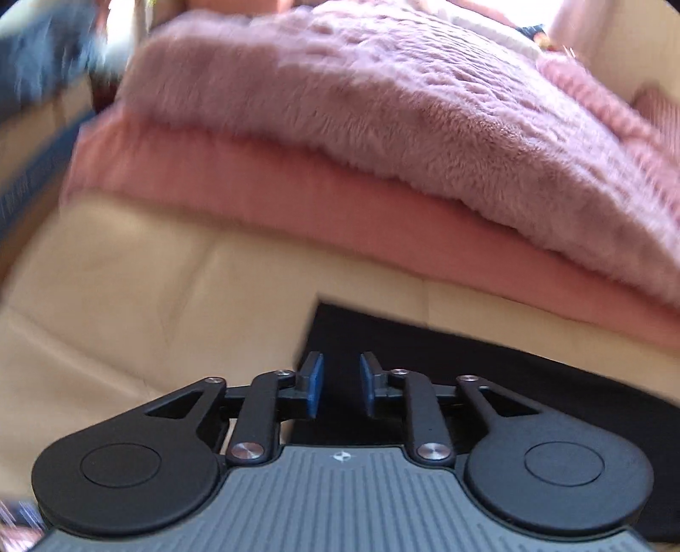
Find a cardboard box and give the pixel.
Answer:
(25, 140)

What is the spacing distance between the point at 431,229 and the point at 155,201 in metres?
0.296

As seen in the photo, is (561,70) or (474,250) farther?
(561,70)

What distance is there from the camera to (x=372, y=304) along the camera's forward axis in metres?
0.270

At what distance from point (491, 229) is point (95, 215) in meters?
0.444

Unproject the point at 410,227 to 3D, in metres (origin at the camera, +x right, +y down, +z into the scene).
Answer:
(0.070, -0.057, 0.314)

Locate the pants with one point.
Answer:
(446, 361)

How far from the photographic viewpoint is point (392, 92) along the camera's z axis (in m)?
0.265

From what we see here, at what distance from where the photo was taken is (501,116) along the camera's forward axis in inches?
10.88

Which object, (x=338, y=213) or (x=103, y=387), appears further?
(x=338, y=213)

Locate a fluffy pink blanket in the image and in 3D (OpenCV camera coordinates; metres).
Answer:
(382,106), at (0.039, -0.170, 0.269)

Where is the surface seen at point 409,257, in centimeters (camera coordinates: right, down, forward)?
(6.7, -2.6, 30.8)

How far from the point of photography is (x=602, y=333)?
303 mm

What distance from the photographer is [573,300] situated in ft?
1.044

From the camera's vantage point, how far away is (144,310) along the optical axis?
0.738ft

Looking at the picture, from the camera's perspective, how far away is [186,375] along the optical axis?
0.206m

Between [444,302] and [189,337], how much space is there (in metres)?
0.225

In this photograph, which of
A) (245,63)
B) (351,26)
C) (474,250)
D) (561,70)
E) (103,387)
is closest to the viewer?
(103,387)

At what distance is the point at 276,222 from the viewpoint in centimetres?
30.1

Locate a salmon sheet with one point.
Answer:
(297,199)

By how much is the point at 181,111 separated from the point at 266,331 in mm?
267
